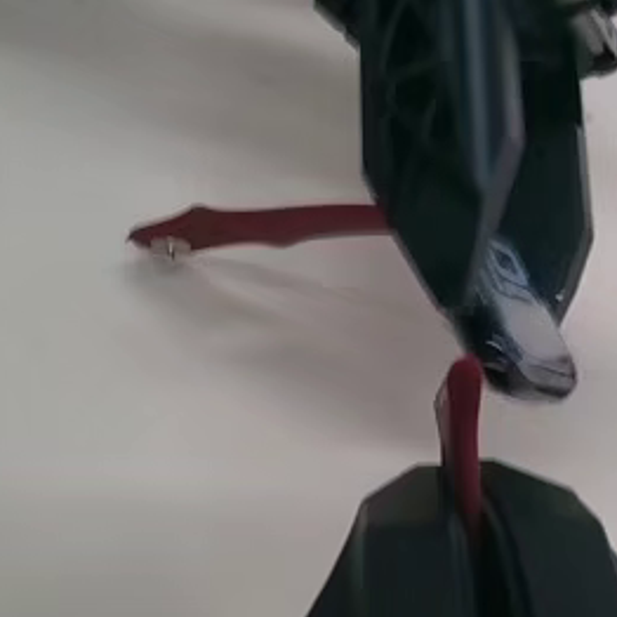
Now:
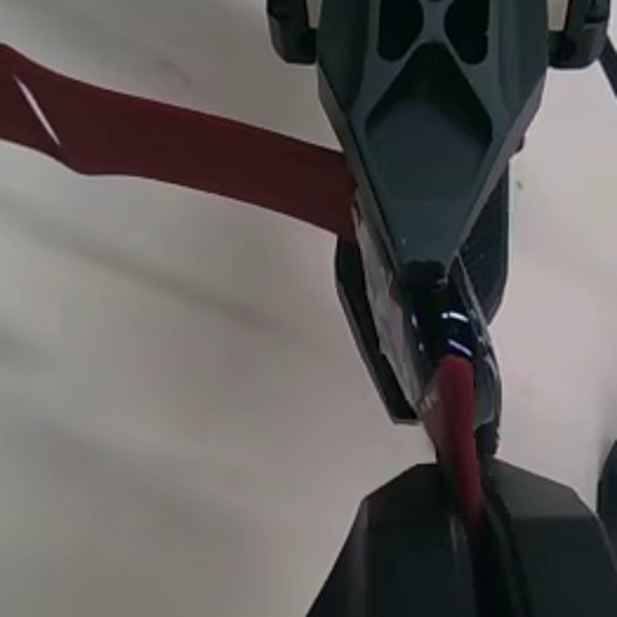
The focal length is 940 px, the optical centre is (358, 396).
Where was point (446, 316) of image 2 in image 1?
moved
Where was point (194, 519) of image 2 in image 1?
[356, 432]
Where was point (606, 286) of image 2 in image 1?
out of view
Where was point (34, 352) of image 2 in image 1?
[208, 323]
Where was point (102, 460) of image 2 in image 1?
[276, 397]
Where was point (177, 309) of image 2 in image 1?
[311, 273]
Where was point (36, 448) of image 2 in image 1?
[225, 395]
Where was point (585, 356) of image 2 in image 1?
out of view
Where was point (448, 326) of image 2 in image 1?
moved
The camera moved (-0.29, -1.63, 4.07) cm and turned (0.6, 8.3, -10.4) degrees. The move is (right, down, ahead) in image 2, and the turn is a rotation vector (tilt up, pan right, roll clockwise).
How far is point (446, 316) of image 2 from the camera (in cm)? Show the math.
In image 1: it moved, so can't triangulate
Depth ≈ 9.6 cm
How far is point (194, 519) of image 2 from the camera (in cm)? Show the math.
In image 1: (356, 432)
Lens distortion: small
With the camera's turn undone = (356, 432) rotated by (-0.6, -8.3, 10.4) degrees = (212, 429)
Disparity in y = 429 - 519 = -90 px
Pixels from centre = 429 - 396 = 33 px
Depth = (focal length · move down - pixels from centre · move ahead) / disparity = (940 · (-1.63) - 33 · 4.07) / (-90) = (-1532.2 - 134.31) / (-90) = -1666.51 / (-90) = 18.5 cm
